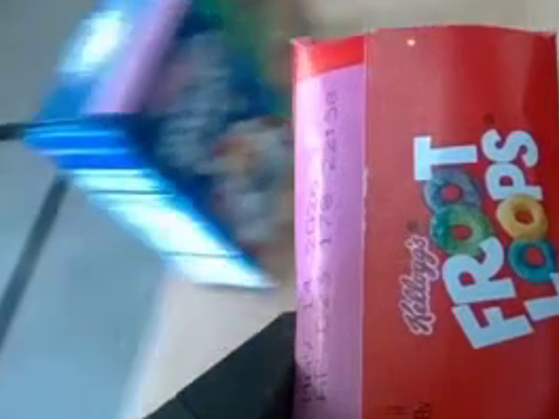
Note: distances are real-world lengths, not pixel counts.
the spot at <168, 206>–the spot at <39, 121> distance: 2.1 inches
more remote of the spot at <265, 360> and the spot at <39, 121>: The spot at <39, 121>
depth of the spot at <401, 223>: 3.4 inches
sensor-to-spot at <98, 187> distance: 10.4 inches
